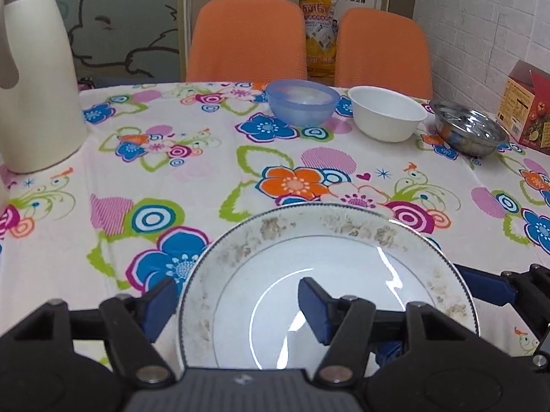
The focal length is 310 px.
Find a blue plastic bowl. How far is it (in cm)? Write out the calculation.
Pixel: (299, 107)
Endpoints: (265, 96), (335, 110)
Span in the image = √((335 - 265)² + (110 - 96)²) = 71 px
True span ≈ 8.9 cm
Depth = focal length · true span / span in the image = 310 · 8.9 / 71 = 38.9 cm
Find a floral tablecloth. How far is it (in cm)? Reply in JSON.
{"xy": [194, 163], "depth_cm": 32.7}
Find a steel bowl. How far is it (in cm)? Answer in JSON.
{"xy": [468, 132], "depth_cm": 33.5}
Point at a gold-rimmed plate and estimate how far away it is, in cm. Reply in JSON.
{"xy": [324, 264], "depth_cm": 20.1}
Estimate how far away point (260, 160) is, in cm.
33.4
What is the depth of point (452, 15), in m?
0.830
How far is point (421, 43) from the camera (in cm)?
84.7
